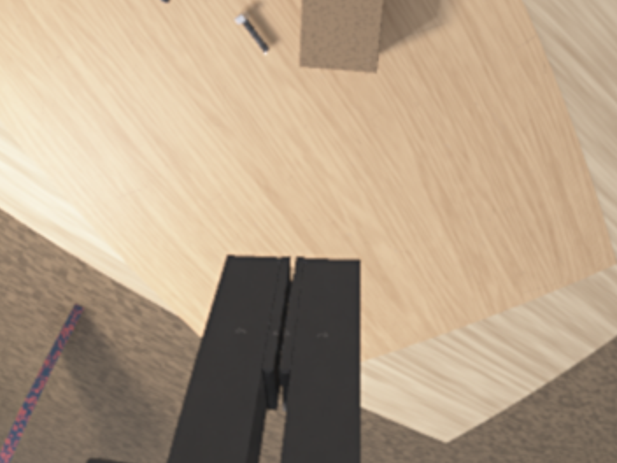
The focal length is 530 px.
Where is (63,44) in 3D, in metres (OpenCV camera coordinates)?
(-0.191, -0.141, 0.365)

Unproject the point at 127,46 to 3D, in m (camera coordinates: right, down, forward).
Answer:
(-0.136, -0.135, 0.363)

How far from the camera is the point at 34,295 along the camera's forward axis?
162.4 centimetres

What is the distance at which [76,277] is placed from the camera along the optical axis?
1541mm

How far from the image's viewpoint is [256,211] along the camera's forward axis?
0.45m

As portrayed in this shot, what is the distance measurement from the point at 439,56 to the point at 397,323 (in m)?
0.27

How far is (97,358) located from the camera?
1794mm

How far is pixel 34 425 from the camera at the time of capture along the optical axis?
2250 mm

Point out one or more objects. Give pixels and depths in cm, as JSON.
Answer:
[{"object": "bolt", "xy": [251, 30], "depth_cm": 34.2}, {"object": "box", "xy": [342, 6], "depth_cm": 30.1}]

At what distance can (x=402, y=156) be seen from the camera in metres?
0.40

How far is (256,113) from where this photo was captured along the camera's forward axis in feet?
1.27

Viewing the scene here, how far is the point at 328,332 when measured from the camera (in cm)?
8.6
